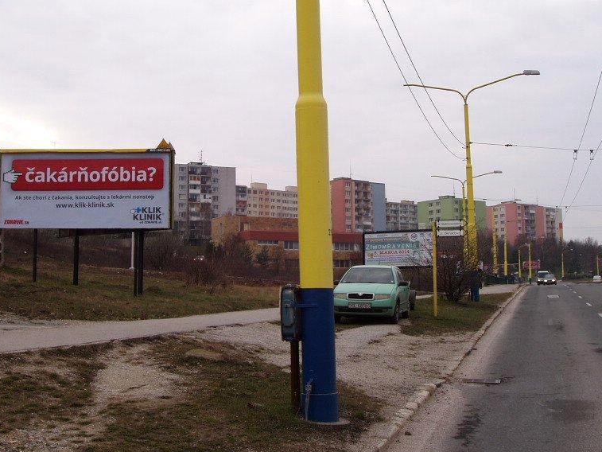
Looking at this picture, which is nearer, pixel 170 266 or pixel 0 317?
pixel 0 317

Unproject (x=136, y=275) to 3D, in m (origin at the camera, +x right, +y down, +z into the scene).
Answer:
(-4.33, 1.31, 18.35)

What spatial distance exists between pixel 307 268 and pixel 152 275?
24.6 metres

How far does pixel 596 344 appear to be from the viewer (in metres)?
15.4

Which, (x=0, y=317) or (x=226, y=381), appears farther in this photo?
(x=0, y=317)

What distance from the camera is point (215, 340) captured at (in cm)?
1141

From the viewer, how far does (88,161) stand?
1818 centimetres

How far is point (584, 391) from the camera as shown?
9.53 metres

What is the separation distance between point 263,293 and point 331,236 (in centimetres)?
2184

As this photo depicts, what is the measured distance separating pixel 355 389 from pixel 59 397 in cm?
391

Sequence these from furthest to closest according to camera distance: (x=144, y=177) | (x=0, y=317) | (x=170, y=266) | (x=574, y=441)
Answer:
(x=170, y=266) → (x=144, y=177) → (x=0, y=317) → (x=574, y=441)

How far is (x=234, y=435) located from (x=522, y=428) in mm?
3114

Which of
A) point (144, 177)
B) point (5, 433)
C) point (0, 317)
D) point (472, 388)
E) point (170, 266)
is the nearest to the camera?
point (5, 433)

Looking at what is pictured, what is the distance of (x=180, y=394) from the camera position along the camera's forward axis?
24.3ft

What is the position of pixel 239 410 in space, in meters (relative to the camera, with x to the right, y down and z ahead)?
(-0.61, 1.83, 7.00)

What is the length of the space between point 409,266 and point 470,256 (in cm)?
1480

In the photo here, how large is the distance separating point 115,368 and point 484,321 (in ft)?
52.1

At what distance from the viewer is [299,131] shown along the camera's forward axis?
6.96m

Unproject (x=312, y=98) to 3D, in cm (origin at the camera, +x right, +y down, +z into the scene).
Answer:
(12, -128, 697)

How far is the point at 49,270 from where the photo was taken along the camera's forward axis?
23.8m

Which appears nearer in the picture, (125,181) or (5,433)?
(5,433)

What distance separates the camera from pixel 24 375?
7.14 meters

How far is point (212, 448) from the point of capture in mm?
5734
